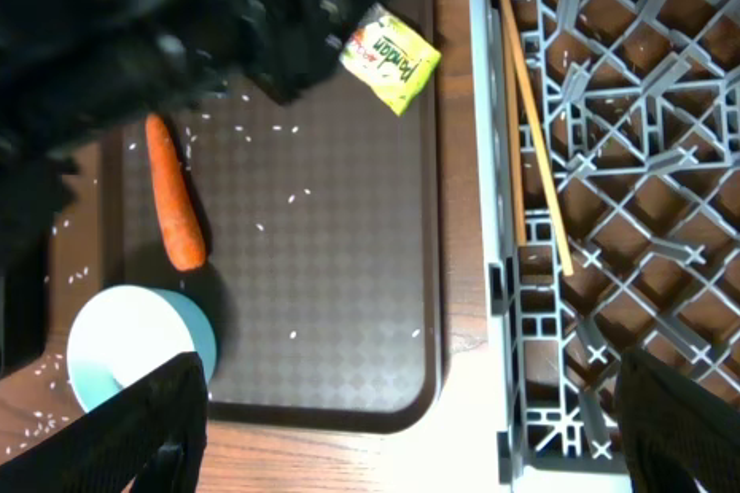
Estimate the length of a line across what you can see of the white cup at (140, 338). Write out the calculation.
True size ≈ 11.4 cm
Opposite edges: (67, 357), (208, 321)
Size in pixels = sqrt((208 - 67)^2 + (357 - 321)^2) = 146 px
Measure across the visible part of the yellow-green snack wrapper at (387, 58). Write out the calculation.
True size ≈ 5.2 cm
Opposite edges: (368, 84), (411, 30)
Size in pixels = sqrt((411 - 368)^2 + (84 - 30)^2) = 69 px
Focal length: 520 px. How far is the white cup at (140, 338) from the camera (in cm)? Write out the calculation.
Depth = focal length * true size / size in pixels = 520 * 11.4 / 146 = 40.6 cm
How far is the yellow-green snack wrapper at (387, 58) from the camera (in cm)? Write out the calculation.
Depth = focal length * true size / size in pixels = 520 * 5.2 / 69 = 39.2 cm
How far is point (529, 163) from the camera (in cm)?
36.7
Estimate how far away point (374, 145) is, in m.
0.406
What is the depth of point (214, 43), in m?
0.251
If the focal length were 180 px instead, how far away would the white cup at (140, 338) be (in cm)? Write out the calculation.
Depth = focal length * true size / size in pixels = 180 * 11.4 / 146 = 14.1 cm
